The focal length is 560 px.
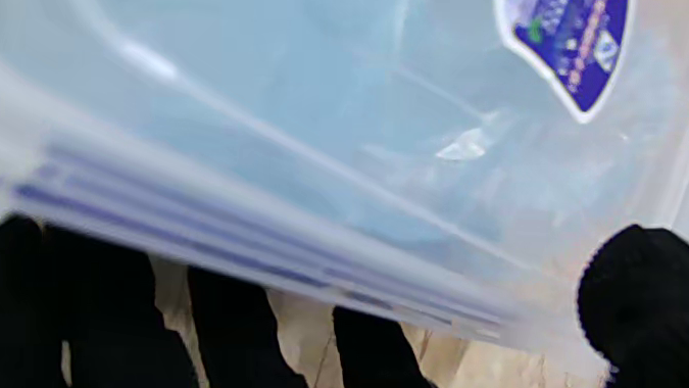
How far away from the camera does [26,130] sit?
11.7cm

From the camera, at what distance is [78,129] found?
124 mm

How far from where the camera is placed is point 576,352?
0.340 meters

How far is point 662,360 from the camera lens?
7.1 centimetres

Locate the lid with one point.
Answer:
(281, 42)

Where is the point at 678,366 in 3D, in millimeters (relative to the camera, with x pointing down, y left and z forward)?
(21, -41, 69)

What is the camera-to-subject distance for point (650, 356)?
0.072m

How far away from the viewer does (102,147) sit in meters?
0.128

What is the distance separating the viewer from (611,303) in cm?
8.8

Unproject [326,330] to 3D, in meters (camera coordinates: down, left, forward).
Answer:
(0.047, 0.007, 0.191)

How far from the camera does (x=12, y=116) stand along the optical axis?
0.379ft
